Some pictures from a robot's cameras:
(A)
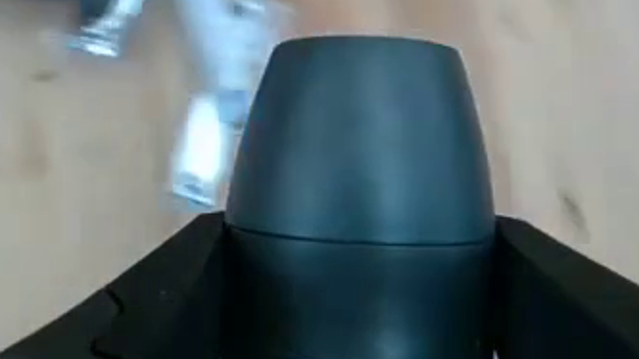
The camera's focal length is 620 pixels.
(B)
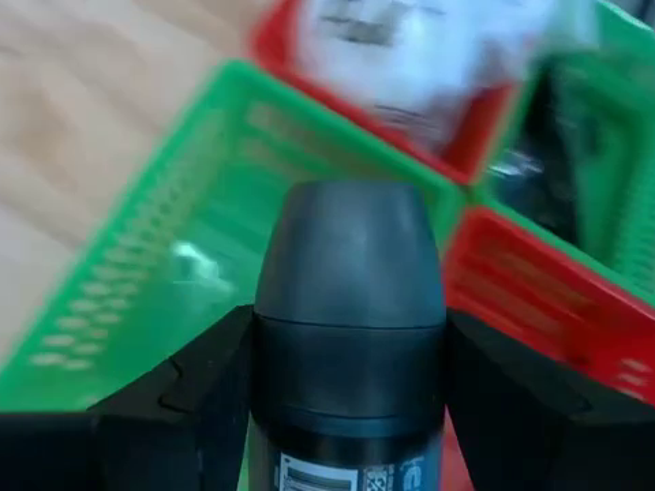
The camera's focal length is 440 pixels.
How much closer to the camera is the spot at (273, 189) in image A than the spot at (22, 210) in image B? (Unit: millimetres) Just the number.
102
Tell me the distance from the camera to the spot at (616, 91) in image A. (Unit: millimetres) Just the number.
248
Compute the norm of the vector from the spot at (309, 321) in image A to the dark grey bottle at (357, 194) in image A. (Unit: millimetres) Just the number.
19
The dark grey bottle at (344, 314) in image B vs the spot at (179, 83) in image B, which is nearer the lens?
dark grey bottle at (344, 314) in image B
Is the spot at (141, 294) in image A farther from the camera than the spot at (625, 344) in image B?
No.
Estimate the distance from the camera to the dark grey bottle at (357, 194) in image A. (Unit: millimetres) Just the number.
88
